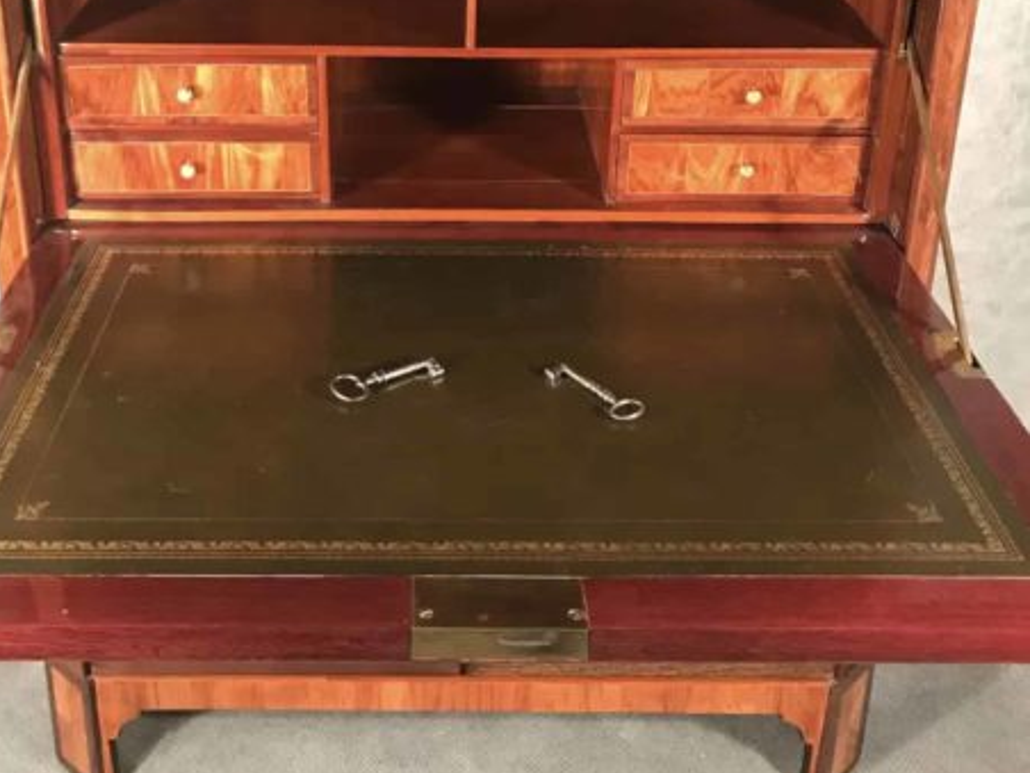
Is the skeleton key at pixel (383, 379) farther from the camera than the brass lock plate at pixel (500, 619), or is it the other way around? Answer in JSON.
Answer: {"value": "skeleton key"}
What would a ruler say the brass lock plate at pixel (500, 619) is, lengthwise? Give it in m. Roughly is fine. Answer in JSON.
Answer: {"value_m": 0.1}
